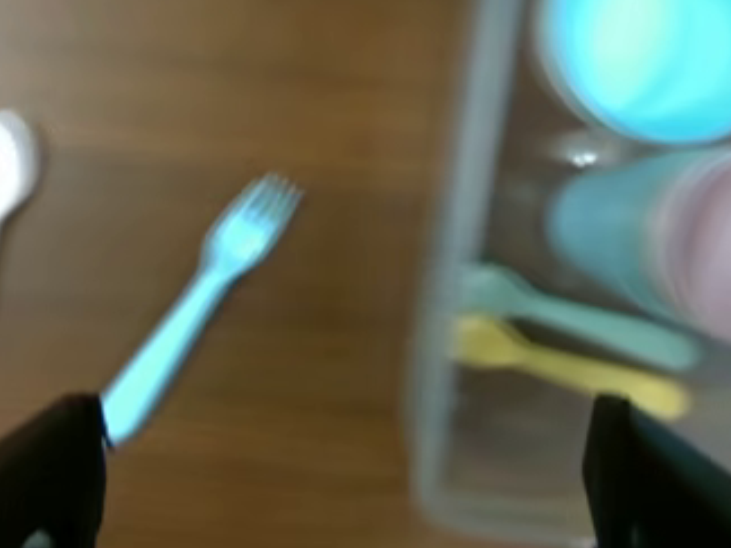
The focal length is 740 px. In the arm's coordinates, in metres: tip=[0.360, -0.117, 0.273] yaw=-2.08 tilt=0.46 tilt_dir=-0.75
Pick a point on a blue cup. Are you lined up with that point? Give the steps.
Blue cup: pixel (673, 1)
Spot straight below the gripper: (283, 227)
Error right in the image ≈ 0.201 m
Error up in the image ≈ 0.119 m
Image right, in the arm's axes = (cos(yaw), sin(yaw)) = (cos(-2.08), sin(-2.08)) = (-0.487, -0.873)
Image up, in the arm's axes = (-sin(yaw), cos(yaw)) = (0.873, -0.487)
Move = error right × image right + error up × image up = 0.201 × (-0.487, -0.873) + 0.119 × (0.873, -0.487) = (0.006, -0.233) m
Goal = tip + move = (0.360, -0.117) + (0.006, -0.233) = (0.366, -0.350) m
Length of the move = √(0.006² + (-0.233)²) = 0.233 m
Lined up (within 0.02 m)? 0.233 ≥ 0.02, so no
